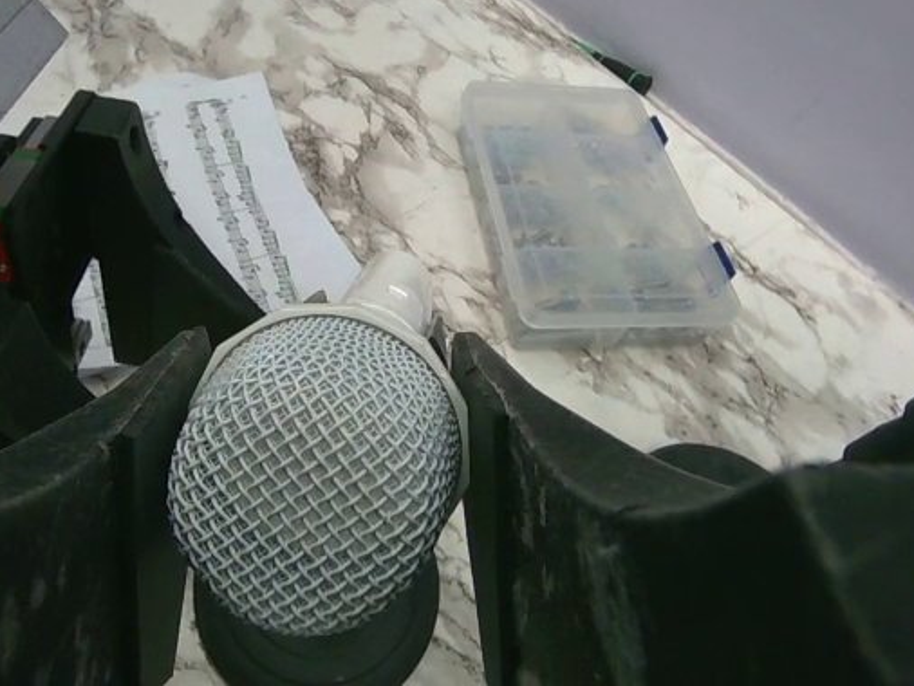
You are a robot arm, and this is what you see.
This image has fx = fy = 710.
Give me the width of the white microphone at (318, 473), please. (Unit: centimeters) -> About 5.0cm, judging by the image.
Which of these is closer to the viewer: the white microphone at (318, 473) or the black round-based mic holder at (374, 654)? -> Looks like the white microphone.
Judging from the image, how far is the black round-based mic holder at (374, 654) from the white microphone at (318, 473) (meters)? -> roughly 0.251m
